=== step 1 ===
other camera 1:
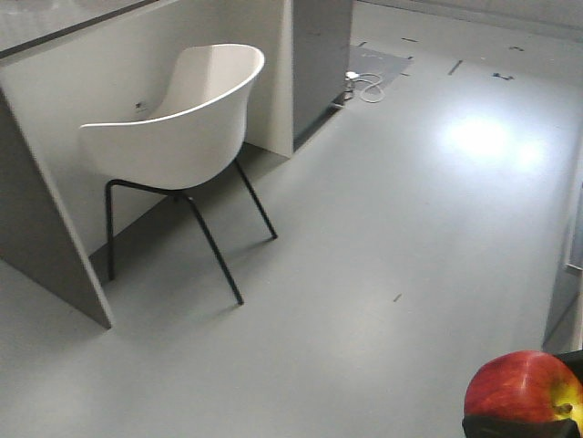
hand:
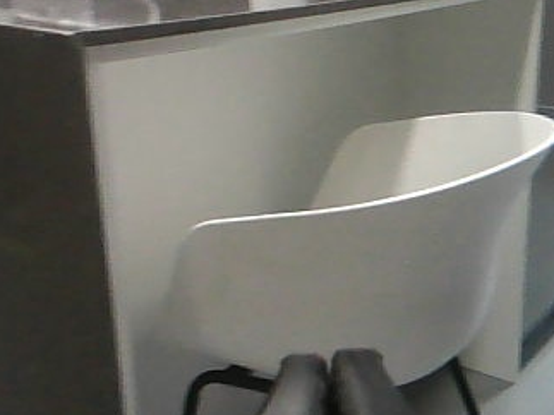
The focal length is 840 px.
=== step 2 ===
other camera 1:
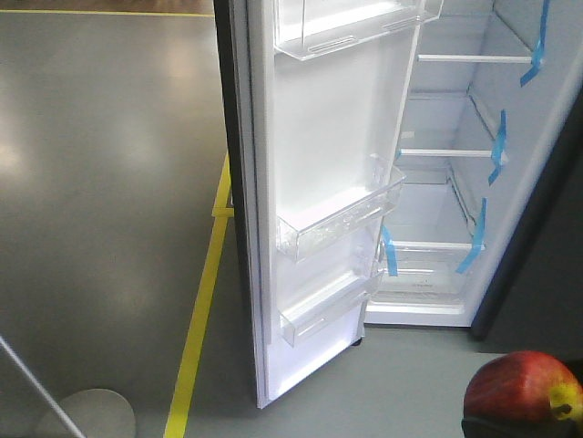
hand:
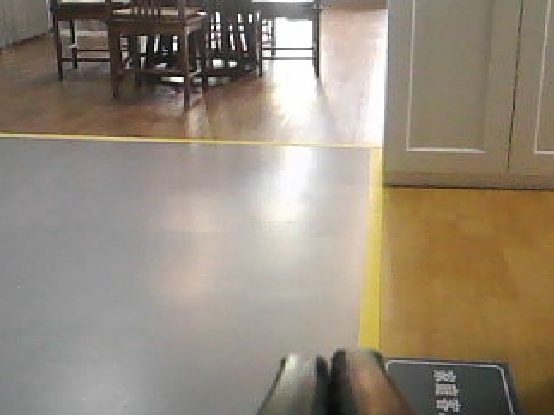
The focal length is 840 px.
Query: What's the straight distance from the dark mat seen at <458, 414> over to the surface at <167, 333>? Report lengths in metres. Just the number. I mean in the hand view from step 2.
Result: 0.77
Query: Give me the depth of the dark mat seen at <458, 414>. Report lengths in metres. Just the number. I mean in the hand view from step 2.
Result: 1.77
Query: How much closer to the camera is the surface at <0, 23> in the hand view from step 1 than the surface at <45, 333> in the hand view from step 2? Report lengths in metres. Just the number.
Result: 1.37
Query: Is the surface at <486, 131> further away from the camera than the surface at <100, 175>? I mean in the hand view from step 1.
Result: Yes.
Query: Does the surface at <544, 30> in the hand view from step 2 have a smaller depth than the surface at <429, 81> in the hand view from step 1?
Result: No.
